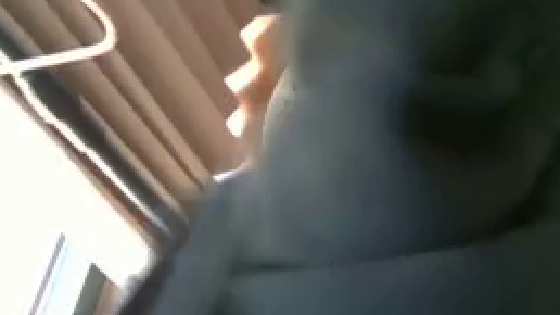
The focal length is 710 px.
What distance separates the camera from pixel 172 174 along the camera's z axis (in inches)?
53.01

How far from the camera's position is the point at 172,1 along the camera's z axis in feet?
4.548

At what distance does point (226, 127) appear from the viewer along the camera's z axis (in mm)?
1453

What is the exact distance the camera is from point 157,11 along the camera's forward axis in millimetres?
1314

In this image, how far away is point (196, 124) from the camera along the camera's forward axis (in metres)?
1.397

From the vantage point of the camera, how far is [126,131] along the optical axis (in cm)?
125.5

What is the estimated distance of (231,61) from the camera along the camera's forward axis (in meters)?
1.646

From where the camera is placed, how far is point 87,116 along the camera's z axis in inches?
45.16

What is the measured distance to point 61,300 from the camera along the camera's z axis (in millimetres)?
1454
